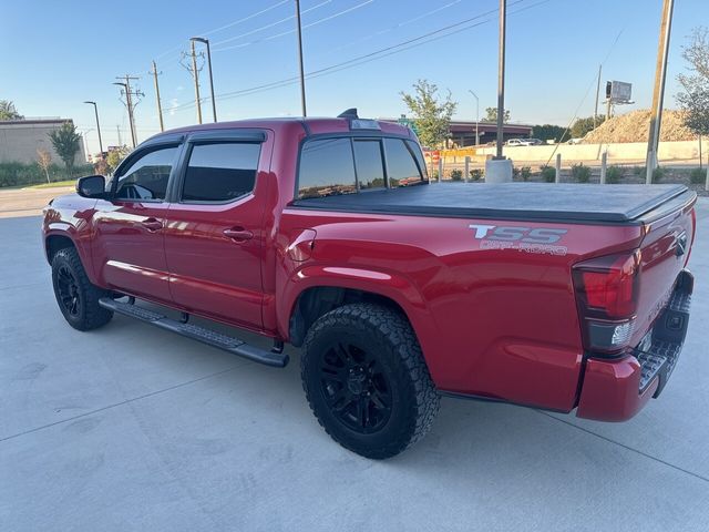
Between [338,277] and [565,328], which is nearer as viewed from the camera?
[565,328]

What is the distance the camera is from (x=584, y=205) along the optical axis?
229 cm

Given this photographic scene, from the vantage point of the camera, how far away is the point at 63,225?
478cm

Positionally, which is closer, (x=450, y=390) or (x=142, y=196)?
(x=450, y=390)

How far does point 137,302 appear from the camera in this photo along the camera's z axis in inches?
228

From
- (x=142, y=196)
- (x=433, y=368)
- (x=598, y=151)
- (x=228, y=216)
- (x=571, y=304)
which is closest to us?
(x=571, y=304)

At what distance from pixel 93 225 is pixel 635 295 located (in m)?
4.21

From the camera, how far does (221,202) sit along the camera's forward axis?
11.0 ft

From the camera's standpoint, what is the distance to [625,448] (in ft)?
9.38

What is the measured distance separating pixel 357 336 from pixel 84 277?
328cm

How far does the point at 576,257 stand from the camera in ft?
6.37

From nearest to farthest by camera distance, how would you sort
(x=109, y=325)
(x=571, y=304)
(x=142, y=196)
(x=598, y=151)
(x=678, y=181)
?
(x=571, y=304), (x=142, y=196), (x=109, y=325), (x=678, y=181), (x=598, y=151)

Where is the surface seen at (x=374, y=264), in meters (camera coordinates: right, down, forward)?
(0.10, -0.01, 2.56)

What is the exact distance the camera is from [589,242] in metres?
1.93

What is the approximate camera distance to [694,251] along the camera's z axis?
23.7ft

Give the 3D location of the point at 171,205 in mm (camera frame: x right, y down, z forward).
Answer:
(-1329, -438, 3688)

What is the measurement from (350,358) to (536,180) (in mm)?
19017

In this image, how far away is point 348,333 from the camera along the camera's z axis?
2682 millimetres

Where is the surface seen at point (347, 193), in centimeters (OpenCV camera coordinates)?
(-5, -49, 346)

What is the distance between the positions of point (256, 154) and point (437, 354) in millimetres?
1710

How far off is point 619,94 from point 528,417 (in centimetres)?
4356

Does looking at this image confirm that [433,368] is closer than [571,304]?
No

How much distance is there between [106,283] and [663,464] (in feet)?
14.3
